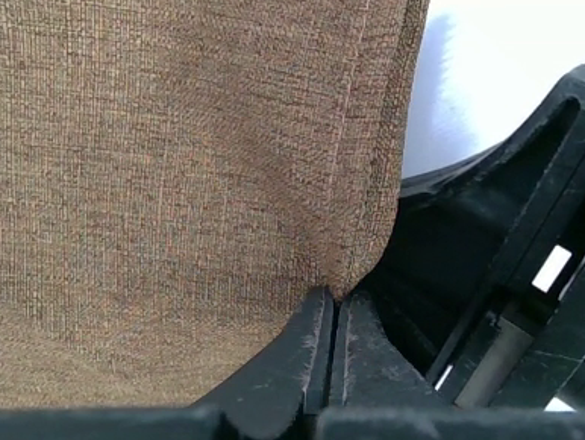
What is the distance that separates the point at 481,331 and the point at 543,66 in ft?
0.410

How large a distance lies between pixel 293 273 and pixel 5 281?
0.074 m

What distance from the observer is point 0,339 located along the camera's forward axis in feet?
0.534

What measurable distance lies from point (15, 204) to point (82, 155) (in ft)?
0.070

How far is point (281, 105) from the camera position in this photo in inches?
5.38

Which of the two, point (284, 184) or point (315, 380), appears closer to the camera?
point (315, 380)

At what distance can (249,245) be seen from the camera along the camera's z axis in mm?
143

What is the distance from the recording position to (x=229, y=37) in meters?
0.136

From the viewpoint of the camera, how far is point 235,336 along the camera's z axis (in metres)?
0.152

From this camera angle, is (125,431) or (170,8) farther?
(170,8)

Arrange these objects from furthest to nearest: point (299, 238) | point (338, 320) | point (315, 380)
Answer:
point (299, 238) → point (338, 320) → point (315, 380)

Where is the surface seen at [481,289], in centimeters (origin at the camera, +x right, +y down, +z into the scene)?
(4.3, 1.6, 13.2)

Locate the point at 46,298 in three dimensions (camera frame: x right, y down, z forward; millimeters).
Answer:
(-62, 20, 158)

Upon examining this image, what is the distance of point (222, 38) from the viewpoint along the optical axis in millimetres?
136

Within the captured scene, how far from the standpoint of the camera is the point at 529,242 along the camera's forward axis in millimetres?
121

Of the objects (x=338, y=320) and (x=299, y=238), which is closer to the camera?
(x=338, y=320)

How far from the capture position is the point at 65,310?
158mm

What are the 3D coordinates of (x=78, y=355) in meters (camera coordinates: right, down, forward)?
(-0.056, 0.036, 0.162)

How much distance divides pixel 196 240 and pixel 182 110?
0.100 ft

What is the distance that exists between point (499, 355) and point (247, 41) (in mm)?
90

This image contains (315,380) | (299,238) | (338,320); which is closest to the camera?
(315,380)

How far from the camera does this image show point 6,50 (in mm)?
138

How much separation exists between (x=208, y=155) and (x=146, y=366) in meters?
0.060
